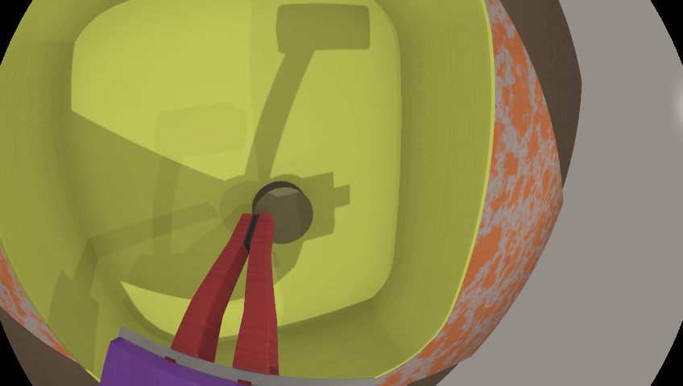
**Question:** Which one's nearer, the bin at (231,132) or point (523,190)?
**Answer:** bin at (231,132)

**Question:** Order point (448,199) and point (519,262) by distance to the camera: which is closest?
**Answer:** point (448,199)

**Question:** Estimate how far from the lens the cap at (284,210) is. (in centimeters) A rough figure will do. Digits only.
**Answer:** 15

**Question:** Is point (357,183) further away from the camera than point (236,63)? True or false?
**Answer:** True

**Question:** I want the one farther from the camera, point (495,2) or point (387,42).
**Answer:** point (495,2)

